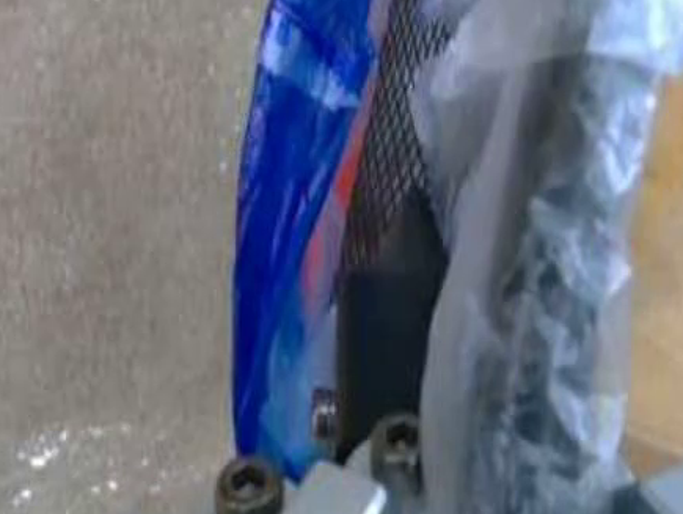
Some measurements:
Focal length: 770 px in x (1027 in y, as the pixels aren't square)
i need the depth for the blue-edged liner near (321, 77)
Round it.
About 17 cm.
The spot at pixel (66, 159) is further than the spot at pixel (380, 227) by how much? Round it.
About 27 cm.
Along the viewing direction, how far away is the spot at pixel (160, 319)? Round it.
About 44 cm.
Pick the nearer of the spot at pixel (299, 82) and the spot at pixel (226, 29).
The spot at pixel (299, 82).
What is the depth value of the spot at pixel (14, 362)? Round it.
About 41 cm.
